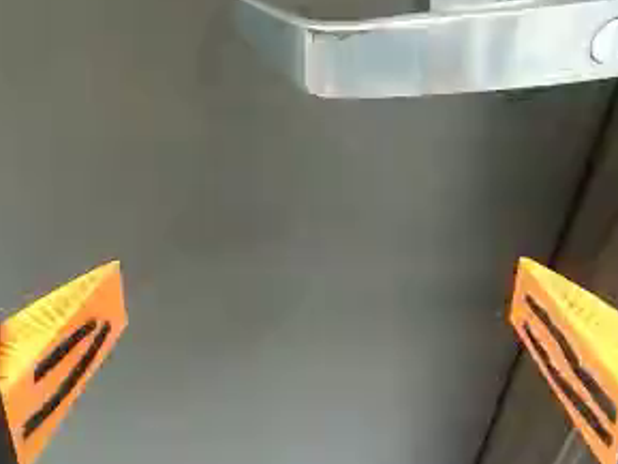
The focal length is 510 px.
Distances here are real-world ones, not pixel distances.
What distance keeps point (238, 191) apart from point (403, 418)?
0.664 feet

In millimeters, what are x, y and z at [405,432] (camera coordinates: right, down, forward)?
(61, 126, 348)

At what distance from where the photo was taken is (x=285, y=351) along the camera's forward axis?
0.28 metres

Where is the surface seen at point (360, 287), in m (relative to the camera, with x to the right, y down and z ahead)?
(0.024, 0.026, 0.253)

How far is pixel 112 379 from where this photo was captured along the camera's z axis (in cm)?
27.0

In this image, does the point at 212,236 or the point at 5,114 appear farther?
the point at 212,236

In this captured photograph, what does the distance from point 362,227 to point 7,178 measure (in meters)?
0.14

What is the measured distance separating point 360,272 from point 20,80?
16.1cm

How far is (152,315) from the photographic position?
0.24 metres

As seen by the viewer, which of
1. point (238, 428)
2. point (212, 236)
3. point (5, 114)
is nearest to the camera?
point (5, 114)

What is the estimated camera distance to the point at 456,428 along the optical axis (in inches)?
13.98

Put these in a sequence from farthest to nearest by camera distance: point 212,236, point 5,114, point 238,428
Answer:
point 238,428, point 212,236, point 5,114

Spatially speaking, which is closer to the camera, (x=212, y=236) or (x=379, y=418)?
(x=212, y=236)

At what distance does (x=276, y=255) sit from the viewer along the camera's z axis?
9.15 inches

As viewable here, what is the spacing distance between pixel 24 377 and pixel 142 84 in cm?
9.6

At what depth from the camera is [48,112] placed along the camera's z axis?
17.3 centimetres

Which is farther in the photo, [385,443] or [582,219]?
[385,443]

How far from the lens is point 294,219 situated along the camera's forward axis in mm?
220

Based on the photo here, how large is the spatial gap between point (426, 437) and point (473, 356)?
0.08 metres

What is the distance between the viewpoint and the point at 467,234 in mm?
241

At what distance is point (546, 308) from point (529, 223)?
0.09m

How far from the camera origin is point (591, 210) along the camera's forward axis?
0.25 m

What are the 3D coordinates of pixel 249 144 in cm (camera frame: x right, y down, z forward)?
(-2.3, -3.4, 19.3)
